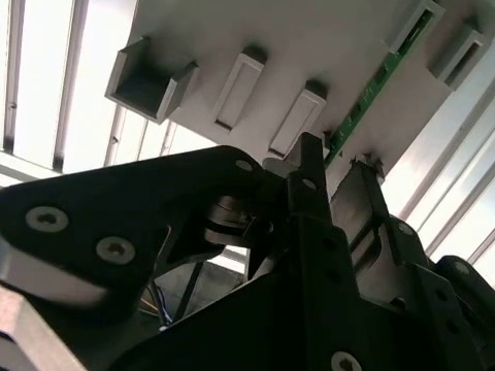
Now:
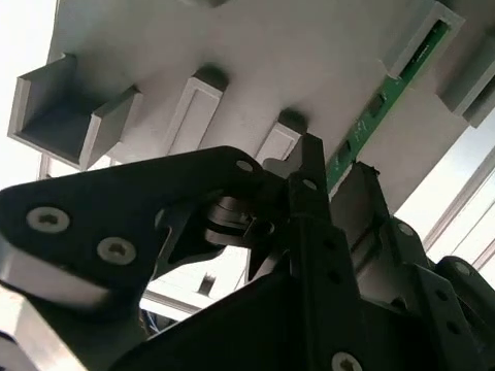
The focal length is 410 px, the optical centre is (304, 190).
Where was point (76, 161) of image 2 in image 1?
[155, 117]
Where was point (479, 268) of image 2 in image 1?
[462, 213]
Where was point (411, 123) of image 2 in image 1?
[407, 90]
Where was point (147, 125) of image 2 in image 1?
[202, 92]
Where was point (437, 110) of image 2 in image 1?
[426, 80]
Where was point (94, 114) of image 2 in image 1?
[172, 79]
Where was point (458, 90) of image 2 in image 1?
[441, 63]
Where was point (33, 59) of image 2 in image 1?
[115, 40]
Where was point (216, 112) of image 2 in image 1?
[257, 82]
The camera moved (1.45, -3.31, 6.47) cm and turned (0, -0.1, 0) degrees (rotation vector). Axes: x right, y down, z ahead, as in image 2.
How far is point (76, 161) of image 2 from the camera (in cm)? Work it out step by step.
Match in image 1: (155, 117)
Lens distortion: small
Corrected for the turn = (155, 117) rotated by (0, 0.1, 0) degrees = (156, 117)
Disparity in x = 156 − 76 = 80 px
Pixels from centre = 156 − 304 = -148 px
Depth = (focal length × move right − pixels from centre × move ahead) / disparity = (410 × 1.45 − (-148) × 6.47) / 80 = (594.5 − (-957.56)) / 80 = 1552.06 / 80 = 19.4 cm
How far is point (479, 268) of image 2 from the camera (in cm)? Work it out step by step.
Match in image 1: (462, 213)
Lens distortion: small
Corrected for the turn = (462, 213) rotated by (0, 0.1, 0) degrees = (463, 213)
Disparity in y = 213 − 268 = -55 px
Pixels from centre = 213 − 190 = 23 px
Depth = (focal length × move down − pixels from centre × move ahead) / disparity = (410 × (-3.31) − 23 × 6.47) / (-55) = (-1357.1 − 148.81) / (-55) = -1505.91 / (-55) = 27.4 cm
